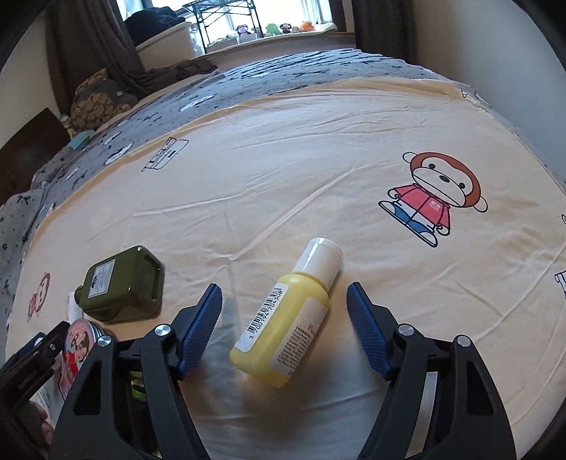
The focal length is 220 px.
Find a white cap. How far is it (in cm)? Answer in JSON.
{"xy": [319, 260], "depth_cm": 11.4}
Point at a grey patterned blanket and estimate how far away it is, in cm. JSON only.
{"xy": [283, 71], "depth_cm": 46.1}
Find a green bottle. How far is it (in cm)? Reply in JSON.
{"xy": [124, 287], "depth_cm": 11.3}
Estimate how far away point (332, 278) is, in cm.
11.4
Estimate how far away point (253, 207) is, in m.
0.17
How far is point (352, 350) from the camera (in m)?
0.10
